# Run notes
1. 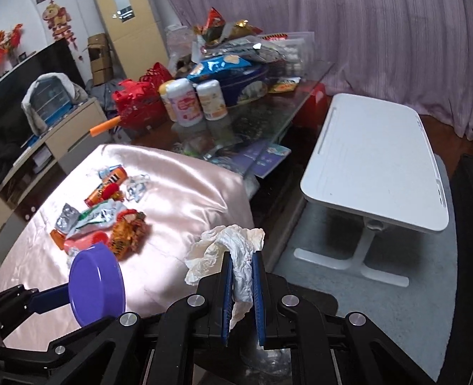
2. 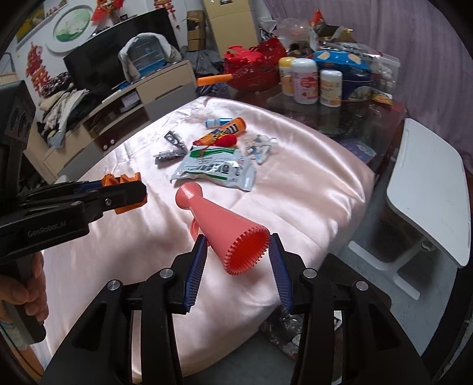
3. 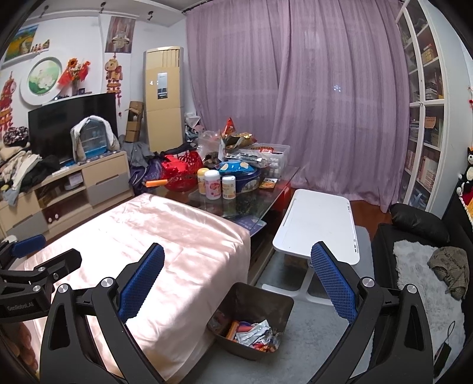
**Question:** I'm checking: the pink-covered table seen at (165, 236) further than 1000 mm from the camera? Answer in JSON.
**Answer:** {"answer": false}

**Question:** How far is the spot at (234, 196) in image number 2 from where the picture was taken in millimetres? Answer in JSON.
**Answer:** {"answer_mm": 228}

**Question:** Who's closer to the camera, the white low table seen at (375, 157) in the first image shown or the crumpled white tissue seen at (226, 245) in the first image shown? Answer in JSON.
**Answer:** {"answer": "crumpled white tissue"}

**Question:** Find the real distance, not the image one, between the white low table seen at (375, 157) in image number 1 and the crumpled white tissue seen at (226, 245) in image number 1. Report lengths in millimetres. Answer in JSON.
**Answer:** {"answer_mm": 489}

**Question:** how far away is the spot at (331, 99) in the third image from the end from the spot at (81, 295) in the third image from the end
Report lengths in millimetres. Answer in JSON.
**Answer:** {"answer_mm": 877}

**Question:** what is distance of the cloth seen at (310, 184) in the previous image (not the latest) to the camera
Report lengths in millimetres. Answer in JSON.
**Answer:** {"answer_mm": 213}

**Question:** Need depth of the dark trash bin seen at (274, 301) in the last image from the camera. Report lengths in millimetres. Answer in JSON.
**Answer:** {"answer_mm": 476}

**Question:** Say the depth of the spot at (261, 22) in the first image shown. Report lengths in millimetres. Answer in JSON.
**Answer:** {"answer_mm": 1280}

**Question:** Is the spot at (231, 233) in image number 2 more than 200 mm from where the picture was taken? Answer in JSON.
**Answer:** {"answer": false}

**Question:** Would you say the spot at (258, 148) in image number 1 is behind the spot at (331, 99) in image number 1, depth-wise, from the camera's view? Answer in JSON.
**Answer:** {"answer": false}

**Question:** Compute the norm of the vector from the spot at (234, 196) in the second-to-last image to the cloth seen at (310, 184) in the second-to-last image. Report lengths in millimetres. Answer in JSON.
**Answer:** {"answer_mm": 97}

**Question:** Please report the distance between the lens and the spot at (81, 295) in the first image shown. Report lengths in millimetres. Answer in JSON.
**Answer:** {"answer_mm": 120}

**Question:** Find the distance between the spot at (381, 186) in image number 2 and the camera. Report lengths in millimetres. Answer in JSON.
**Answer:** {"answer_mm": 596}

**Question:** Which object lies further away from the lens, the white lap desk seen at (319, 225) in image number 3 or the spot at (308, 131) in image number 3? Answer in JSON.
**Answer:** {"answer": "spot at (308, 131) in image number 3"}

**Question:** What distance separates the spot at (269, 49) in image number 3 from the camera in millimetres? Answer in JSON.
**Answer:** {"answer_mm": 1421}

